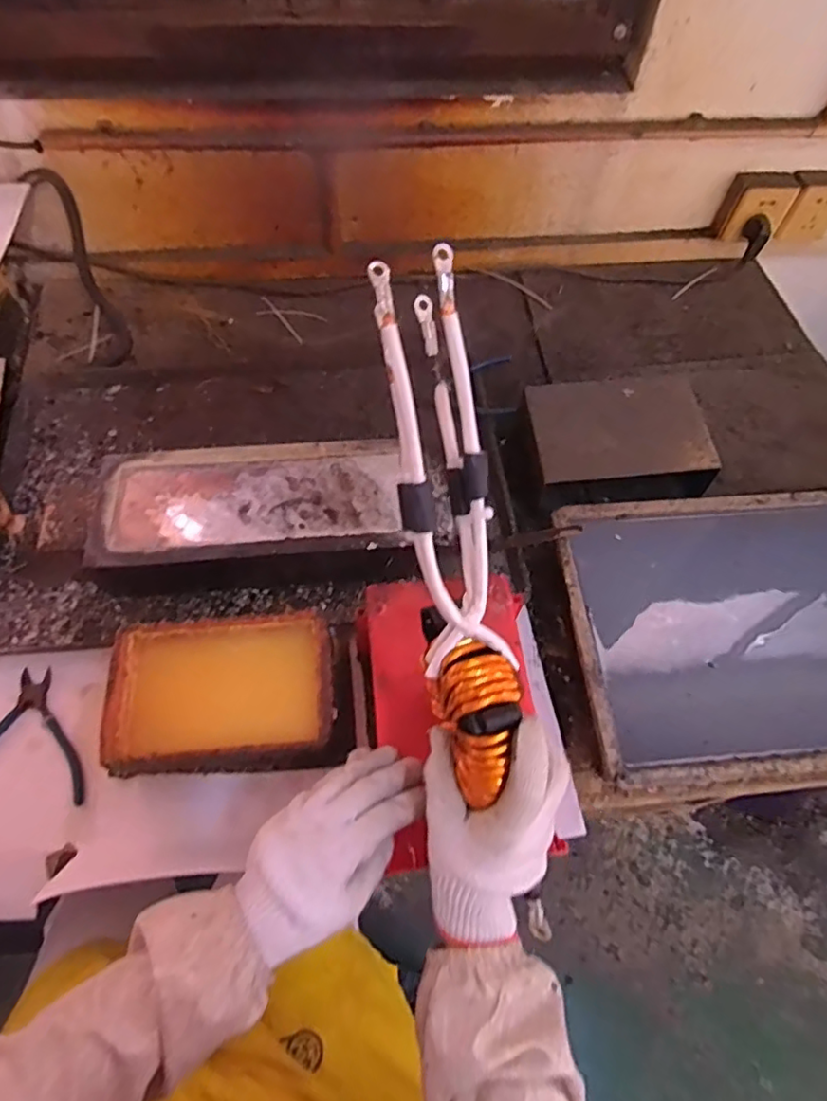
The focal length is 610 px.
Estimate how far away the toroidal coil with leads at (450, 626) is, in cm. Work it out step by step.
Endpoints: (389, 268), (475, 810)
Real size ≈ 33.9 cm
Apparent size = √((475 − 389)² + (810 − 268)²) = 549 px
Depth = focal length × real size / apparent size = 610 × 33.9 / 549 = 37.7 cm
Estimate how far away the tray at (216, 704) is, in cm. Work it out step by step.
Endpoints: (103, 701), (332, 687)
Real size ≈ 22.0 cm
Apparent size = √((332 − 103)² + (701 − 687)²) = 229 px
Depth = focal length × real size / apparent size = 610 × 22.0 / 229 = 58.6 cm
